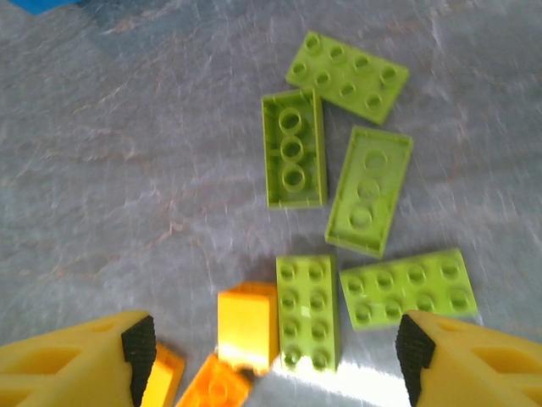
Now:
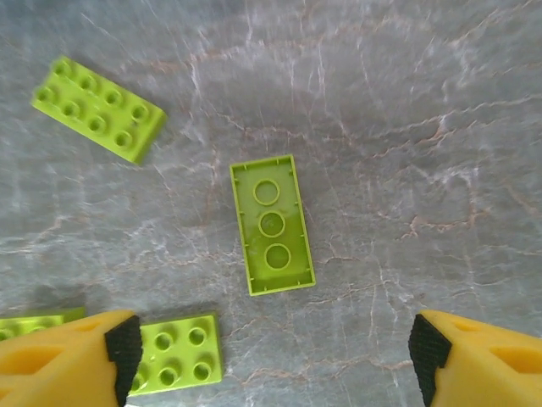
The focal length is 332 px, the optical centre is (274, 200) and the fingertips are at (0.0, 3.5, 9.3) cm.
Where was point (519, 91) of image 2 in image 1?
out of view
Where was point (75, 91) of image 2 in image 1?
[324, 62]
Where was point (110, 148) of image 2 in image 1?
[358, 111]
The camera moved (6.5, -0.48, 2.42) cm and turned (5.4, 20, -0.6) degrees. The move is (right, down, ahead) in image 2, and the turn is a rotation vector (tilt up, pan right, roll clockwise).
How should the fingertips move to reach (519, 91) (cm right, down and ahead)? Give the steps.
Same point in image 1: out of view, so can't triangulate
Depth ≈ 17.9 cm
Right of the camera ≈ 13.4 cm
Down from the camera ≈ -5.9 cm
From the fingertips = (right, down, depth) - fingertips = (13.4, -5.9, 17.9) - (0.0, 3.5, 9.3) = (13.4, -9.4, 8.6) cm
Would the fingertips close on that exact spot? no
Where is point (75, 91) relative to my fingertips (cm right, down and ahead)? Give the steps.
Same point in image 1: (324, 62)
Lens distortion: small
Corrected for the turn = (324, 62) rotated by (-5.4, -20, 0.6) degrees = (208, 97)
Disparity in x = 208 - 75 = 133 px
Pixels from centre = 208 - 274 = -66 px
Depth = (focal length · move right - pixels from centre · move ahead) / disparity = (332 · 6.5 - (-66) · 2.42) / 133 = (2158 - (-159.72)) / 133 = 2317.72 / 133 = 17.4 cm
Right of the camera = (x - centre x) · depth / focal length = (75 - 274) · 17.4 / 332 = -10.4 cm
Down from the camera = (y - centre y) · depth / focal length = (91 - 200) · 17.4 / 332 = -5.7 cm
From the fingertips = (right, down, depth) - fingertips = (-10.4, -5.7, 17.4) - (0.0, 3.5, 9.3) = (-10.4, -9.2, 8.1) cm
Would the fingertips close on that exact spot? no
